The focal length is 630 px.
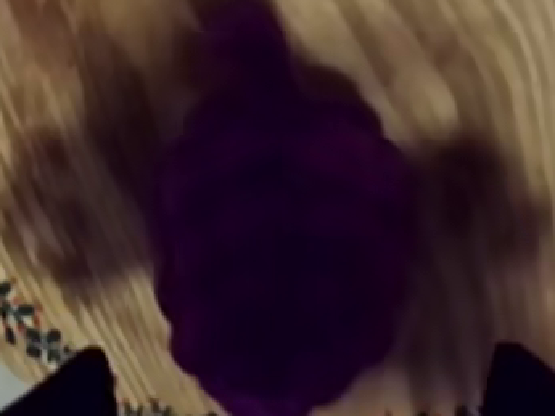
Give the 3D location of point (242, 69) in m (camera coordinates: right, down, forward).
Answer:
(-0.010, -0.037, 0.167)

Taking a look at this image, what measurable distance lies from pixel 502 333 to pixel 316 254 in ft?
0.262

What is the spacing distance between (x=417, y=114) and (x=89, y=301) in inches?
4.80

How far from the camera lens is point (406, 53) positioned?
0.516ft

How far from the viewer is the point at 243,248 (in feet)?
0.447

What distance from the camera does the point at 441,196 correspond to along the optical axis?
0.559 feet

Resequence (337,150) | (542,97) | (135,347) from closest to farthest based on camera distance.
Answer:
1. (337,150)
2. (542,97)
3. (135,347)

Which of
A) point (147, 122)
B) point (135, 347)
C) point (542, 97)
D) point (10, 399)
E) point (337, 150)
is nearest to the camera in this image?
point (337, 150)

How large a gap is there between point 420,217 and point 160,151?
77mm

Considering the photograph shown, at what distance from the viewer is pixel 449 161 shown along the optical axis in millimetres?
166

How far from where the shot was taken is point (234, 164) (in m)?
0.133

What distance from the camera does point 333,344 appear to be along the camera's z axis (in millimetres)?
142

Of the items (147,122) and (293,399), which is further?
(147,122)

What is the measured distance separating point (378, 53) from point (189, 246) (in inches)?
2.75

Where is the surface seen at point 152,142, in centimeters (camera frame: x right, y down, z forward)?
(-3.7, -1.9, 17.9)

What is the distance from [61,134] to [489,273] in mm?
135

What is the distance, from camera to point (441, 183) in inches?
6.65

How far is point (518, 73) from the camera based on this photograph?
15.2 cm

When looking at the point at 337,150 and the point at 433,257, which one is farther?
the point at 433,257

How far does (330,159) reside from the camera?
132mm

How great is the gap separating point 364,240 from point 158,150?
0.074m

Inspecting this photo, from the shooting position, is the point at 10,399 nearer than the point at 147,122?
No

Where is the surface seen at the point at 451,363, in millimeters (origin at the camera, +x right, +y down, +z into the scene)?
(54, 49, 187)
